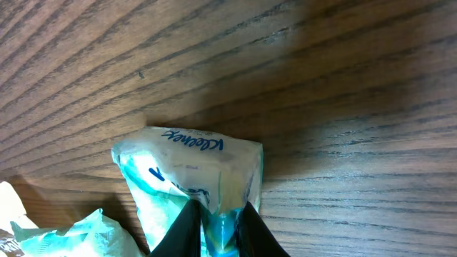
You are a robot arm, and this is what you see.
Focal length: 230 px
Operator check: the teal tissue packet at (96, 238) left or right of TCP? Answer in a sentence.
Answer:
Horizontally, the teal tissue packet at (96, 238) is offset from the gripper to the left.
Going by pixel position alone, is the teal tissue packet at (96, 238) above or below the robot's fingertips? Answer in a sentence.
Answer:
The teal tissue packet at (96, 238) appears below the robot's fingertips in the image.
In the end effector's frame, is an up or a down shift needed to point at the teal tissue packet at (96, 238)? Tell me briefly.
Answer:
It's down in the gripper's frame.
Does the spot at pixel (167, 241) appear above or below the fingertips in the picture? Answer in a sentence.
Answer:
The spot at pixel (167, 241) appears below the fingertips in the picture.
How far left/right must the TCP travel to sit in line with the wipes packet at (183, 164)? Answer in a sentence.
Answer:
Relative to the jaws, the side-to-side position of the wipes packet at (183, 164) is 15 millimetres to the left.
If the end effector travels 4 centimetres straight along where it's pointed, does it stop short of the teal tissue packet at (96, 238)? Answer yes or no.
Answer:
no
